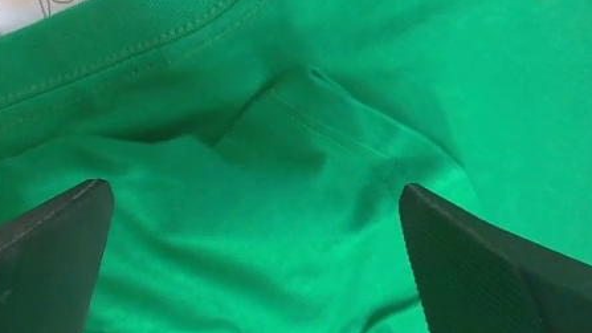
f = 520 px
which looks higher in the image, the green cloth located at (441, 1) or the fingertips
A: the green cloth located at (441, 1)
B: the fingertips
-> A
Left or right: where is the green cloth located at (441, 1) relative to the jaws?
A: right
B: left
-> A
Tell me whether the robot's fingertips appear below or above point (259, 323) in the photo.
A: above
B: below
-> A
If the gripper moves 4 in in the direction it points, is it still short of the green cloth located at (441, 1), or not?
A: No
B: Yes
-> A
